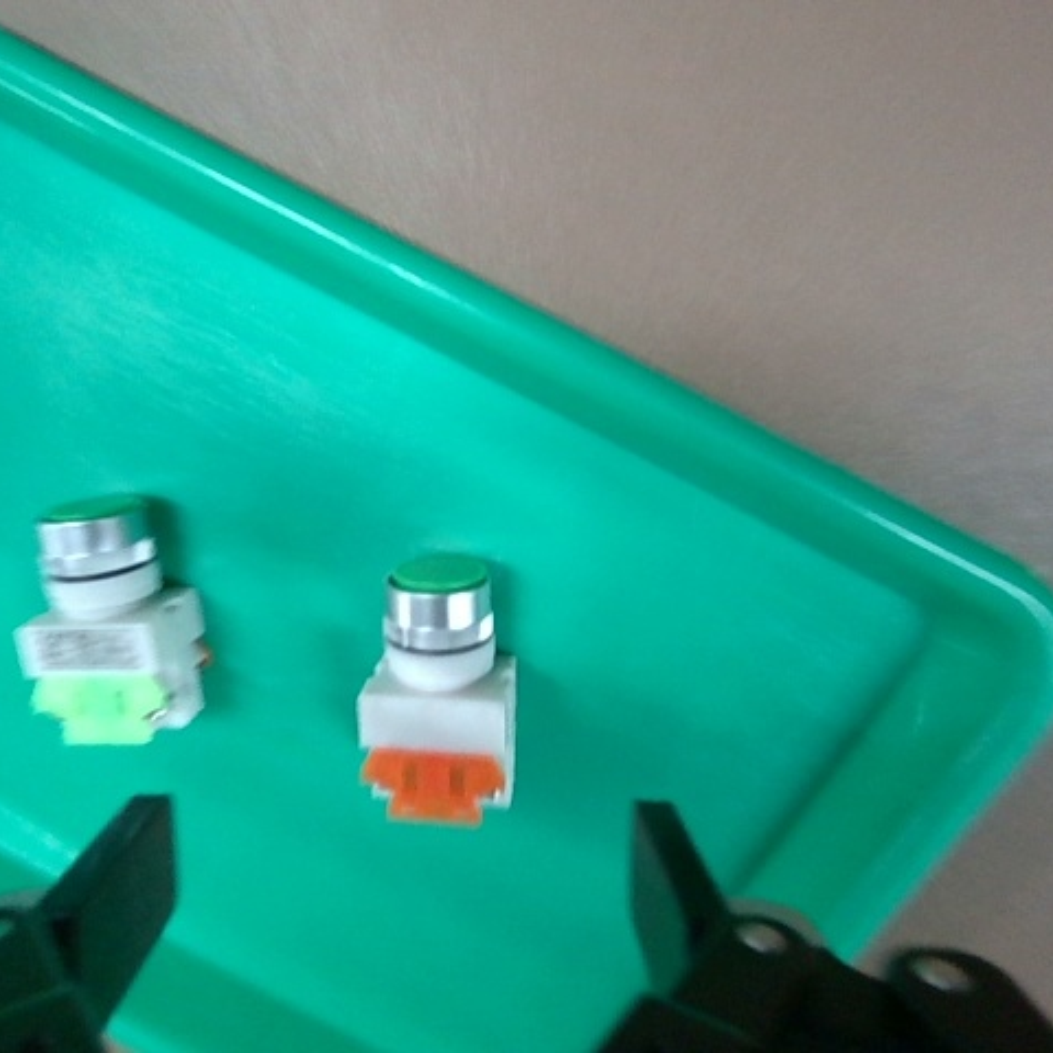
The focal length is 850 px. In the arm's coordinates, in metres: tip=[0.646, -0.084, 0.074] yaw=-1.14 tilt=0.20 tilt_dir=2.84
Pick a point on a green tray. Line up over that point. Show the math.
Green tray: pixel (34, 297)
Where the gripper would land: (439, 745)
Gap right in the image ≈ -0.110 m
Gap up in the image ≈ 0.110 m
Image right, in the arm's axes = (cos(yaw), sin(yaw)) = (cos(-1.14), sin(-1.14)) = (0.418, -0.909)
Image up, in the arm's axes = (-sin(yaw), cos(yaw)) = (0.909, 0.418)
Move = gap right · image right + gap up · image up = -0.110 · (0.418, -0.909) + 0.110 · (0.909, 0.418) = (0.054, 0.146) m
Target = tip + move = (0.646, -0.084) + (0.054, 0.146) = (0.700, 0.062) m
Length of the move = √(0.054² + 0.146²) = 0.156 m
Lined up to begin with (within 0.02 m)? 0.156 ≥ 0.02, so no
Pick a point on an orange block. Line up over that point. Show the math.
Orange block: pixel (437, 788)
Where the gripper would land: (439, 745)
Gap right in the image ≈ -0.001 m
Gap up in the image ≈ -0.012 m
Image right, in the arm's axes = (cos(yaw), sin(yaw)) = (cos(-1.14), sin(-1.14)) = (0.418, -0.909)
Image up, in the arm's axes = (-sin(yaw), cos(yaw)) = (0.909, 0.418)
Move = gap right · image right + gap up · image up = -0.001 · (0.418, -0.909) + (-0.012) · (0.909, 0.418) = (-0.011, -0.004) m
Target = tip + move = (0.646, -0.084) + (-0.011, -0.004) = (0.635, -0.088) m
Length of the move = √((-0.011)² + (-0.004)²) = 0.012 m
Lined up to begin with (within 0.02 m)? 0.012 < 0.02, so yes
